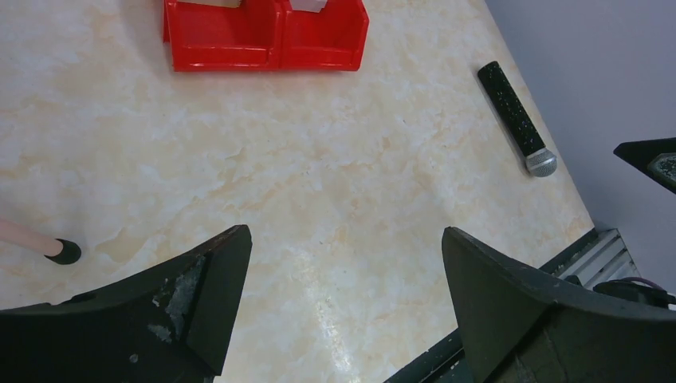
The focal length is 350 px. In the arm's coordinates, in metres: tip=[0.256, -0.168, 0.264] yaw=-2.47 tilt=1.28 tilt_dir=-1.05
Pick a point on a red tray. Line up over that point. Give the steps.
Red tray: pixel (261, 36)
Spot straight below the gripper: (238, 289)
Error right in the image ≈ -0.014 m (measured parallel to the ground, though from here the point appears right of the landing spot)
Error up in the image ≈ 0.295 m
Image right, in the arm's axes = (cos(yaw), sin(yaw)) = (cos(-2.47), sin(-2.47)) = (-0.783, -0.622)
Image up, in the arm's axes = (-sin(yaw), cos(yaw)) = (0.622, -0.783)
Move = error right × image right + error up × image up = -0.014 × (-0.783, -0.622) + 0.295 × (0.622, -0.783) = (0.194, -0.222) m
Goal = tip + move = (0.256, -0.168) + (0.194, -0.222) = (0.450, -0.390) m
Distance to move = √(0.194² + (-0.222)²) = 0.295 m
Already lined up (within 0.02 m)? 0.295 ≥ 0.02, so no
